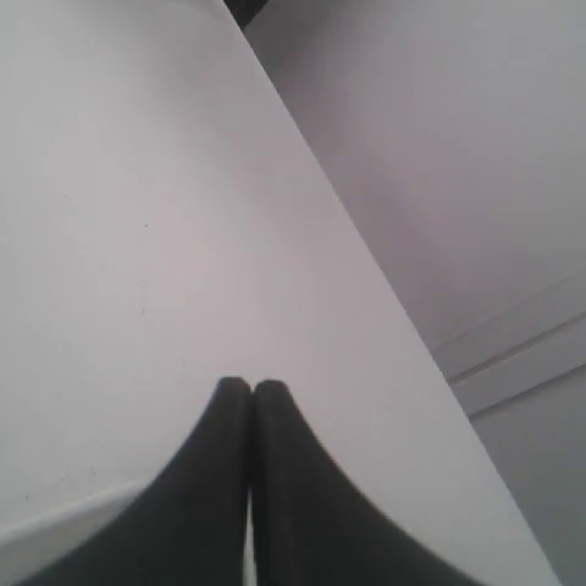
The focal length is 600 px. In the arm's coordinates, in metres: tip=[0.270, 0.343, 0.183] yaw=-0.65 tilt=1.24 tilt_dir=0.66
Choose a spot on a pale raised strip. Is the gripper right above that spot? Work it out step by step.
Pale raised strip: at (0, 537)
Going straight down, the gripper lands: below the picture
Offset right in the picture ≈ 0.015 m
Offset up in the picture ≈ 0.040 m
Picture right, in the arm's axes = (cos(yaw), sin(yaw)) = (cos(-0.65), sin(-0.65)) = (0.796, -0.605)
Picture up, in the arm's axes = (-sin(yaw), cos(yaw)) = (0.605, 0.796)
Move = offset right × picture right + offset up × picture up = 0.015 × (0.796, -0.605) + 0.040 × (0.605, 0.796) = (0.036, 0.023) m
Goal = tip + move = (0.270, 0.343) + (0.036, 0.023) = (0.306, 0.366) m
Distance to move = √(0.036² + 0.023²) = 0.043 m
Lined up (within 0.02 m)? 0.043 ≥ 0.02, so no
